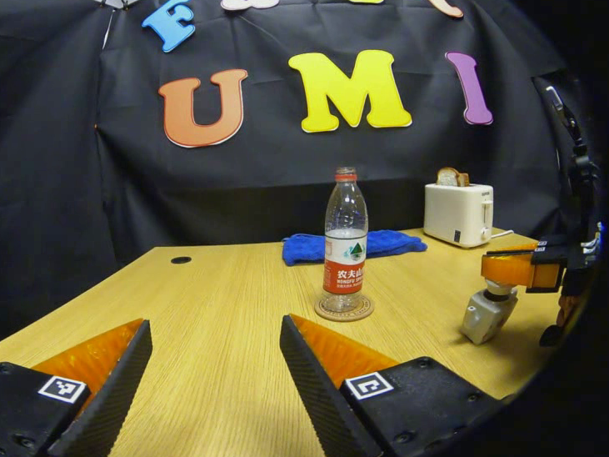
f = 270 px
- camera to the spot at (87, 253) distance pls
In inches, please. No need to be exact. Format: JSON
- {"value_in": 24}
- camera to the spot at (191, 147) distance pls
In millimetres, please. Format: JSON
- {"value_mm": 705}
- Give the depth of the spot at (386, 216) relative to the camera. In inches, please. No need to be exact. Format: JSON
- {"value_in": 31}
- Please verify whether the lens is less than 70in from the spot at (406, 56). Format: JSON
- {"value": true}
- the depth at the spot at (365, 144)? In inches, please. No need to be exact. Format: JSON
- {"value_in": 29}
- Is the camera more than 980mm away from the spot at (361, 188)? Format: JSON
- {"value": false}
